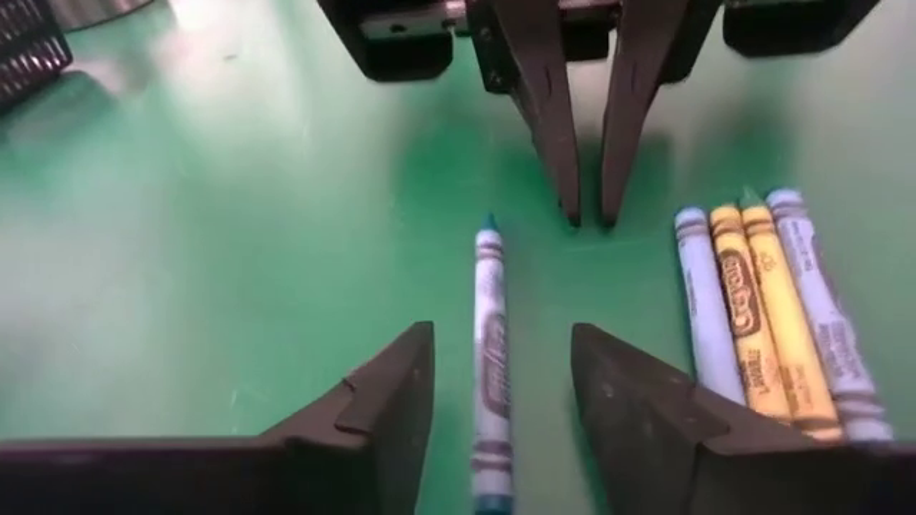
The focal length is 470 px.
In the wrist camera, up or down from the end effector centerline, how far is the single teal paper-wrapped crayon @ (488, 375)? down by 0.009 metres
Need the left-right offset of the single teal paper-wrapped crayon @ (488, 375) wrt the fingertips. left by 0.004 metres
